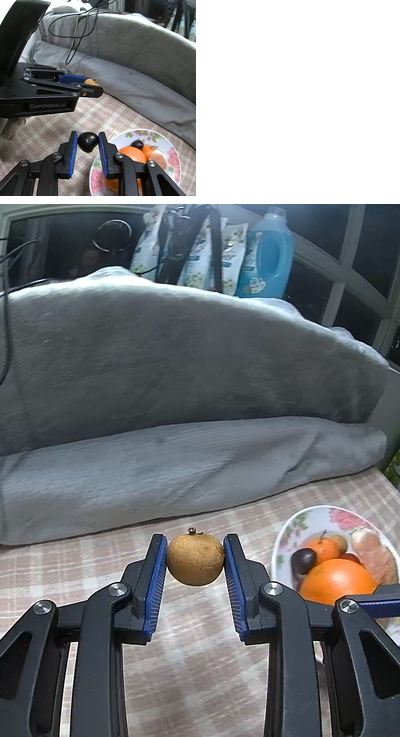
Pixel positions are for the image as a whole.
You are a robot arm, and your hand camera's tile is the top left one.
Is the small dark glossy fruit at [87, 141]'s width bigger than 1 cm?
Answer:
Yes.
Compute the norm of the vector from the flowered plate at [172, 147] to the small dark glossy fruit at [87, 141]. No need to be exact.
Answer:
18 cm.
